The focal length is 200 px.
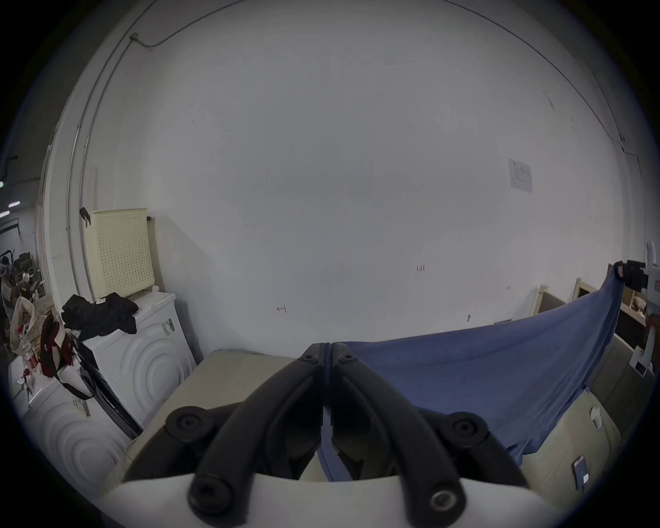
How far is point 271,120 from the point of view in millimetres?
696

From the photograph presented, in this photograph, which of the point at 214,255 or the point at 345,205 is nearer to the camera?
the point at 345,205

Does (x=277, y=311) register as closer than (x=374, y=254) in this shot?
No

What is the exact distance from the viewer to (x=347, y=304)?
875mm

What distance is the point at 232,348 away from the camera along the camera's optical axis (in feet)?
3.269

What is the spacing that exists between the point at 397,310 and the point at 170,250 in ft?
4.187

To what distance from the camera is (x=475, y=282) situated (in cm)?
80.8

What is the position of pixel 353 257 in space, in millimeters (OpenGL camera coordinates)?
(100, 29, -823)

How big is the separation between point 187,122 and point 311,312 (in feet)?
4.133

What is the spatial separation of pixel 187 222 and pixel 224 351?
28.52 inches

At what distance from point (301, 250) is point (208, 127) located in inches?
32.60

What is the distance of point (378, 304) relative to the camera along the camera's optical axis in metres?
0.866

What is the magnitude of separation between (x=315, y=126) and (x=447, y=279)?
2.979 ft

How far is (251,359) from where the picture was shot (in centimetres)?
89.3

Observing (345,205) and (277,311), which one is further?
(277,311)

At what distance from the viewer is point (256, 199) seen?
2.589 feet

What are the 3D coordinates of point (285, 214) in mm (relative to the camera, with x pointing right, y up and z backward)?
(-191, 215, -798)

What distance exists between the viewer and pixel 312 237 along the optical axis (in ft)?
2.672

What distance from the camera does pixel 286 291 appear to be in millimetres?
883

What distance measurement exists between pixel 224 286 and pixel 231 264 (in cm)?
13.3

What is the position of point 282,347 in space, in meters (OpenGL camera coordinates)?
(-0.256, -0.442, -0.961)
